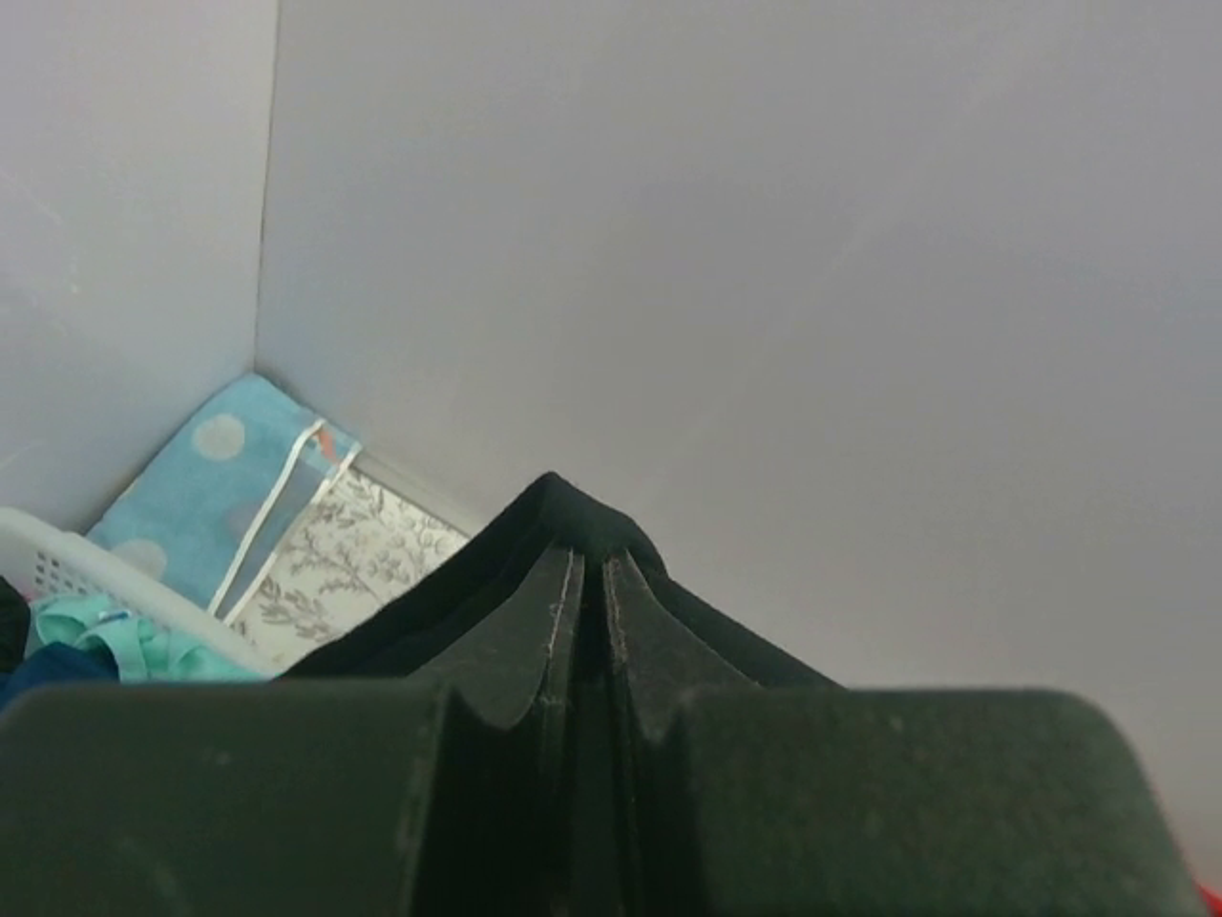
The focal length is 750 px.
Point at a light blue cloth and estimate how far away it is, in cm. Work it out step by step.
Position in the image: (180, 524)
Edge pixels: (166, 446), (282, 536)
Span in pixels = √((282 - 166)² + (536 - 446)²) = 147 px
Real span ≈ 12.9 cm
Distance from the camera = focal length × real span / span in pixels = 750 × 12.9 / 147 = 65.8 cm
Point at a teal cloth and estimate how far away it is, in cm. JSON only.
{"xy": [149, 650], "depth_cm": 47.0}
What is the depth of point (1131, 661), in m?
0.573
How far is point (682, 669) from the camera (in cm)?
8.4
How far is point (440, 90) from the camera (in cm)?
47.5
